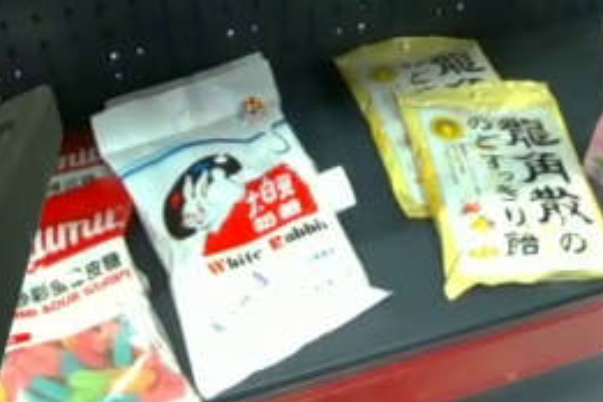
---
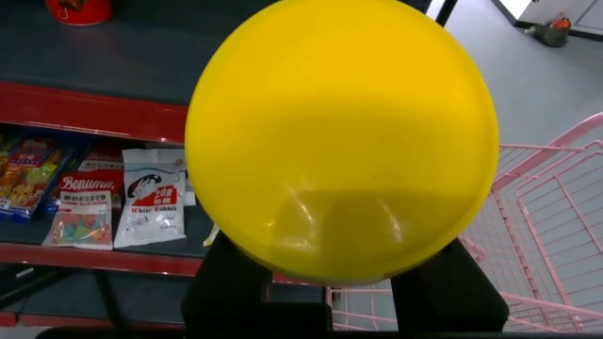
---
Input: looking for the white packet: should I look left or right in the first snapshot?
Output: left
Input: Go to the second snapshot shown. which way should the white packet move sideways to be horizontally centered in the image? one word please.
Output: right
